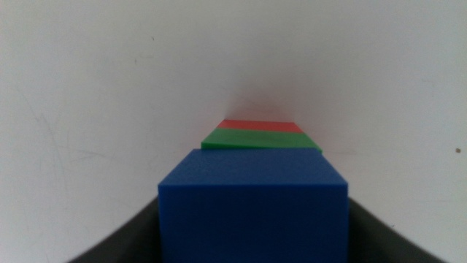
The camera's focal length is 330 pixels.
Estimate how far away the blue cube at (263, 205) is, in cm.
10.1
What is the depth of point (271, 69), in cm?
22.8
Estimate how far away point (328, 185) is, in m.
0.10
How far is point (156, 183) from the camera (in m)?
0.24
